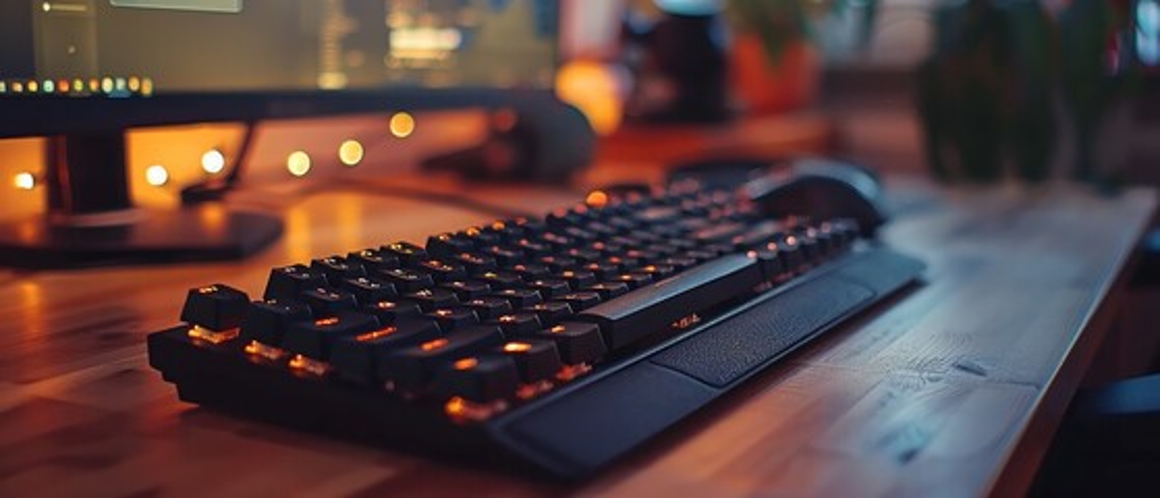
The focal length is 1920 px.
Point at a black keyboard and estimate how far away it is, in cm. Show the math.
Position in the image: (530, 326)
Endpoints: (169, 376), (916, 277)
Span in pixels = sqrt((916 - 169)**2 + (376 - 277)**2) = 754 px
Physical span ~ 32.2 cm
Depth = focal length * physical span / span in pixels = 1920 * 32.2 / 754 = 82.0 cm
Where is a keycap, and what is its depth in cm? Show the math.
Position in the image: (673, 299)
Endpoints: (575, 318), (758, 266)
Span in pixels = sqrt((758 - 575)**2 + (318 - 266)**2) = 190 px
Physical span ~ 8.8 cm
Depth = focal length * physical span / span in pixels = 1920 * 8.8 / 190 = 88.9 cm
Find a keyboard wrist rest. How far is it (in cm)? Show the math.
Position in the image: (696, 366)
Endpoints: (521, 453), (916, 262)
Span in pixels = sqrt((916 - 521)**2 + (453 - 262)**2) = 439 px
Physical span ~ 18.8 cm
Depth = focal length * physical span / span in pixels = 1920 * 18.8 / 439 = 82.2 cm
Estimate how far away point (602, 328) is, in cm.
82.5
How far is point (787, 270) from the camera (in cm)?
102.1
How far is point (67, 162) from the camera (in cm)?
115.6
